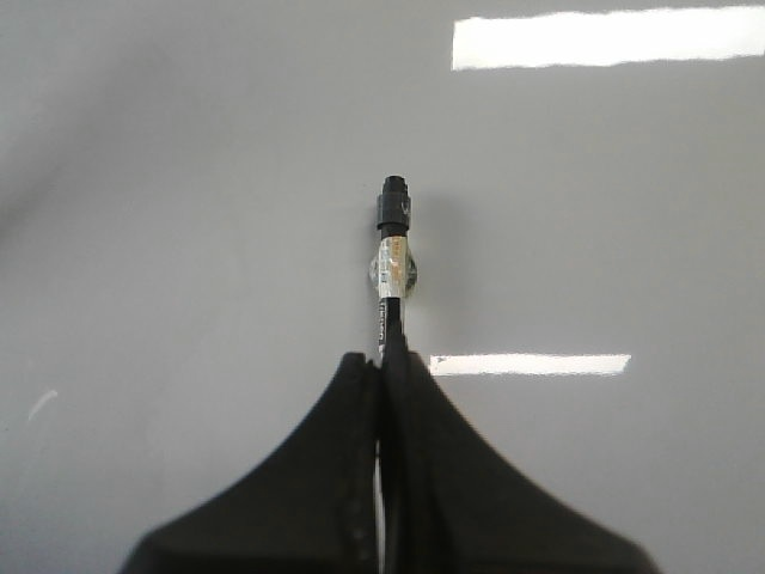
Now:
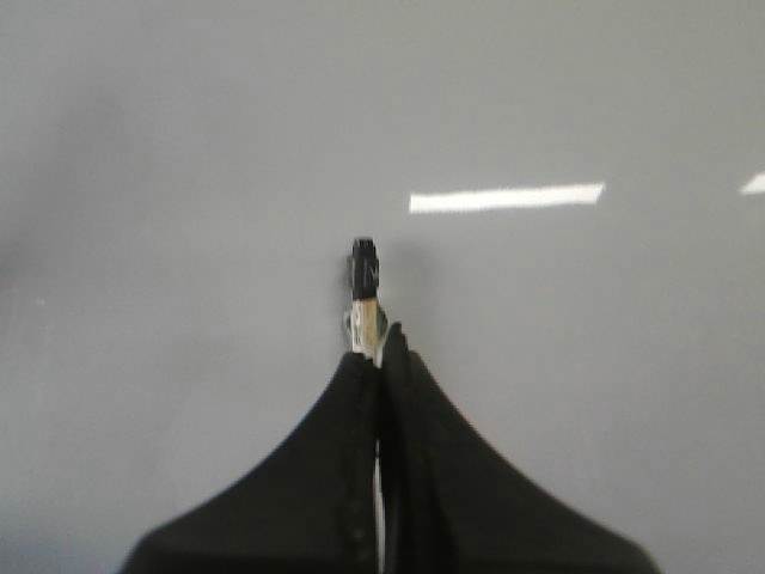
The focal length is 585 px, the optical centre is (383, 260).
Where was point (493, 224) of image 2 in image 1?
[528, 179]
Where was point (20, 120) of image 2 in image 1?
[75, 74]
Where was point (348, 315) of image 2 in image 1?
[375, 260]
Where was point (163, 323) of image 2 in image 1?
[180, 267]
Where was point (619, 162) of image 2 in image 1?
[655, 123]
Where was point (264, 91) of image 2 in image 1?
[306, 55]
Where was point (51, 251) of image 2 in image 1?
[80, 191]
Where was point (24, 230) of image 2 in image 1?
[57, 170]
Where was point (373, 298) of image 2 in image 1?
[403, 238]
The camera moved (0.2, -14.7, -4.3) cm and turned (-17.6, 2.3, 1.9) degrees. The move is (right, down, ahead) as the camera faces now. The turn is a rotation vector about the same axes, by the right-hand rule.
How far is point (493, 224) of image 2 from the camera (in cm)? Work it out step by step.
In image 1: (528, 179)
Lens distortion: small
With the camera's turn undone = (528, 179) rotated by (17.6, -2.3, -1.9) degrees = (510, -22)
Shift in y = -22 - 224 = -246 px
Pixels from centre = -22 - 260 = -282 px
Depth = (focal length * move down - pixels from centre * move ahead) / shift = (585 * (-14.7) - (-282) * (-4.3)) / (-246) = (-8599.5 - 1212.6) / (-246) = -9812.1 / (-246) = 39.9 cm
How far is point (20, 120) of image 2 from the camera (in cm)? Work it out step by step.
In image 1: (75, 74)
Lens distortion: small
With the camera's turn undone = (75, 74) rotated by (17.6, -2.3, -1.9) degrees = (-21, -148)
Shift in y = -148 - 120 = -268 px
Pixels from centre = -148 - 260 = -408 px
Depth = (focal length * move down - pixels from centre * move ahead) / shift = (585 * (-14.7) - (-408) * (-4.3)) / (-268) = (-8599.5 - 1754.4) / (-268) = -10353.9 / (-268) = 38.6 cm
